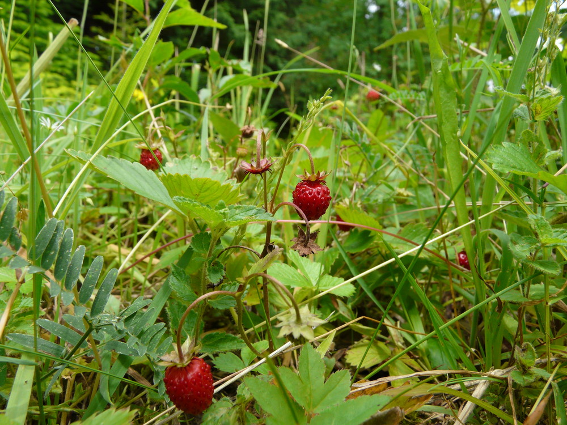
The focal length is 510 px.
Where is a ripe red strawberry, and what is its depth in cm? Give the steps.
Location: (190, 386)
Endpoints: (186, 365), (195, 414)
Span in the image = √((195 - 186)² + (414 - 365)²) = 50 px
Real span ≈ 1.4 cm
Depth = focal length × real span / span in the image = 510 × 1.4 / 50 = 14.3 cm
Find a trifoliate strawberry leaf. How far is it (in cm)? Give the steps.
Location: (128, 176)
Endpoints: (67, 149), (178, 208)
Span in the image = √((178 - 67)² + (208 - 149)²) = 126 px
Real span ≈ 4.4 cm
Depth = focal length × real span / span in the image = 510 × 4.4 / 126 = 17.8 cm
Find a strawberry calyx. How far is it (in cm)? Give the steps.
Location: (314, 177)
Endpoints: (296, 175), (326, 177)
Span in the image = √((326 - 296)² + (177 - 175)²) = 30 px
Real span ≈ 1.0 cm
Depth = focal length × real span / span in the image = 510 × 1.0 / 30 = 17.0 cm
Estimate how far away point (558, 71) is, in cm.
21.4
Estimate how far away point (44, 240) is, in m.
0.140
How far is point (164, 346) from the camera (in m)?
0.148
